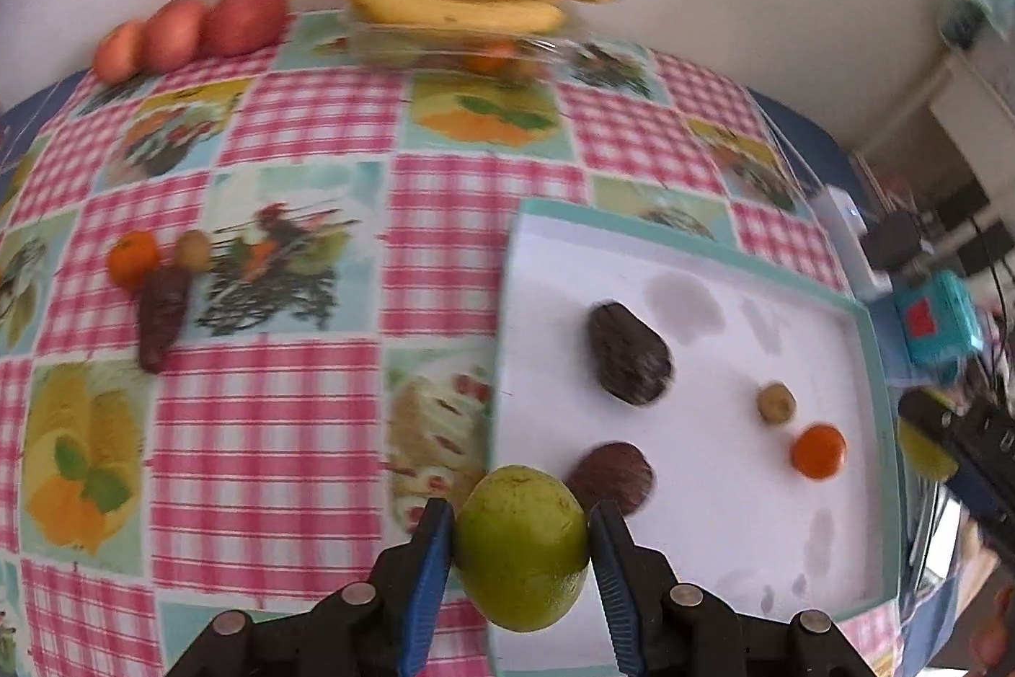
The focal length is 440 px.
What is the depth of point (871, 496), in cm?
25.2
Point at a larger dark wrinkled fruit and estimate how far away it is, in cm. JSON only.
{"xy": [635, 363], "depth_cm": 20.0}
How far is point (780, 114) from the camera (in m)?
0.405
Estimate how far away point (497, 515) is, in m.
0.109
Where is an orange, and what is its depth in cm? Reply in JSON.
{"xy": [819, 450], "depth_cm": 22.0}
